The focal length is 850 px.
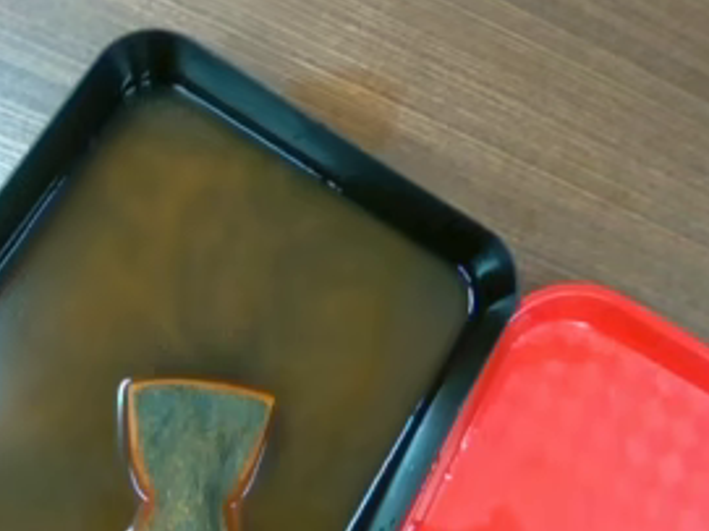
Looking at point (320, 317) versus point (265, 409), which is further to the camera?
point (320, 317)

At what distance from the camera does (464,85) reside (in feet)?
1.310

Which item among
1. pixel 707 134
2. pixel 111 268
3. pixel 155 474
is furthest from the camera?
pixel 707 134

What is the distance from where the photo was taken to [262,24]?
0.386 metres

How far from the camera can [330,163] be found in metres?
0.360

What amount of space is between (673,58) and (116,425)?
12.47 inches

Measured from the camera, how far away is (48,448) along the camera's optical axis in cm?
32.4

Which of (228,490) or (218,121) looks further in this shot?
(218,121)

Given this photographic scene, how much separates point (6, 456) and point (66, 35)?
177mm

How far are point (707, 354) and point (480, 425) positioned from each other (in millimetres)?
109

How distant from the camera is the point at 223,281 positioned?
0.351 m

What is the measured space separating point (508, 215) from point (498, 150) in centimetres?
3.1

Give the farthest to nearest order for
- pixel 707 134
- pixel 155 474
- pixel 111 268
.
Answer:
pixel 707 134, pixel 111 268, pixel 155 474

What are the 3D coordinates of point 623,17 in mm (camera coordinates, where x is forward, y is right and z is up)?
(425, 135, 124)

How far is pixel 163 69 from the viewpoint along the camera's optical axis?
35.9 cm

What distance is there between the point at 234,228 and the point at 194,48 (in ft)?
0.248

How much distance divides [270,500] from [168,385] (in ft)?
0.215

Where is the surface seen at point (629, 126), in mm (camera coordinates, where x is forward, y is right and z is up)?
(412, 133, 67)

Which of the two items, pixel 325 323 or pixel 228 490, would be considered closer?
pixel 228 490

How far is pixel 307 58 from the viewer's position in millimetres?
387

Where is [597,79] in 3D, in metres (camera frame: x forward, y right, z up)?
(0.414, 0.119, 0.090)

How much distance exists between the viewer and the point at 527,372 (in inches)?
14.60

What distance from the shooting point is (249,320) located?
0.349 m
